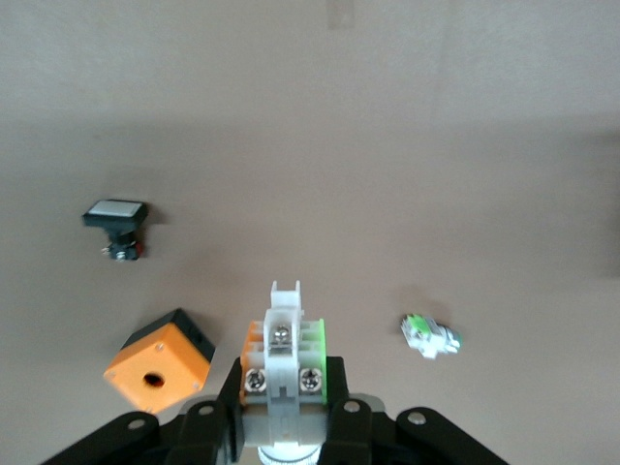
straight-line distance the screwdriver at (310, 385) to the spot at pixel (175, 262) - Not found
closer: the spot at pixel (344, 404) or the white square cap - The spot at pixel (344, 404)
depth reading for the spot at pixel (503, 230) - 40.1 cm
